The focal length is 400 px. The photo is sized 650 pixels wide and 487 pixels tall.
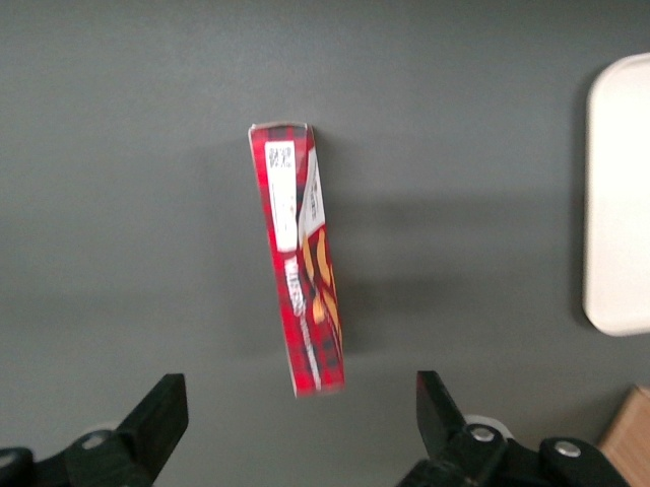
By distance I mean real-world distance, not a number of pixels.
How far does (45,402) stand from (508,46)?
59.9 cm

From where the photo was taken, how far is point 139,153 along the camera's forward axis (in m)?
0.366

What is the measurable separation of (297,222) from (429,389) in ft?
0.546

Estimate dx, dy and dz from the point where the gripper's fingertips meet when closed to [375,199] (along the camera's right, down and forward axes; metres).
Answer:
(0.058, -0.100, 0.215)

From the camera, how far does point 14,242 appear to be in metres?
0.390

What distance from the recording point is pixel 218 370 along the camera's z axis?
0.431 m

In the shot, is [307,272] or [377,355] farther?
[377,355]

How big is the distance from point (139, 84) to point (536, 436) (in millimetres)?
560

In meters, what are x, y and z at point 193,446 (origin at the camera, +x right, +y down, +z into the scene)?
(-0.157, 0.232, 0.458)

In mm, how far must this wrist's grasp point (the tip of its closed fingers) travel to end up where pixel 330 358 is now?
150

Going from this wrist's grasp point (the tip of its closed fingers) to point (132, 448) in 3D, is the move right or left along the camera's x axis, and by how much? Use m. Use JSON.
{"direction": "left", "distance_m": 0.043}

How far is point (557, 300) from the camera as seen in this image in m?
0.407

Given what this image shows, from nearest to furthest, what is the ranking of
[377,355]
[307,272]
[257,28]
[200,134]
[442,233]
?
1. [307,272]
2. [257,28]
3. [200,134]
4. [442,233]
5. [377,355]

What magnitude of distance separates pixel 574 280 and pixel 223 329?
0.367 meters

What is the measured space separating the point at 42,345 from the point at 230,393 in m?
0.207

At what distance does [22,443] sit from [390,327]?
0.446m

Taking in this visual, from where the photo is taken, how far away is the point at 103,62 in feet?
1.131

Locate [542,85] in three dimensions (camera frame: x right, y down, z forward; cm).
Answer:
(19.2, -14.6, 35.0)

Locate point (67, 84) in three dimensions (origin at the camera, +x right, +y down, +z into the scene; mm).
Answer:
(-233, -147, 350)

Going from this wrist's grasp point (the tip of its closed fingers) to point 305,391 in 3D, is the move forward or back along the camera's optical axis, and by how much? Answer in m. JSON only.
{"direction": "forward", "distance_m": 0.151}

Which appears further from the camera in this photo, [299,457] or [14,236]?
[299,457]

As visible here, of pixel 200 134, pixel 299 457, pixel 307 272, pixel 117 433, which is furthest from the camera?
pixel 299 457

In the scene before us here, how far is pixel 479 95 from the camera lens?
35.3 cm

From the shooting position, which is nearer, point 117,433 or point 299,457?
point 117,433

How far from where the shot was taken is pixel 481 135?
36.2cm

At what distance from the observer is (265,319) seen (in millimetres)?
413

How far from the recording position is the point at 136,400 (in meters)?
0.441
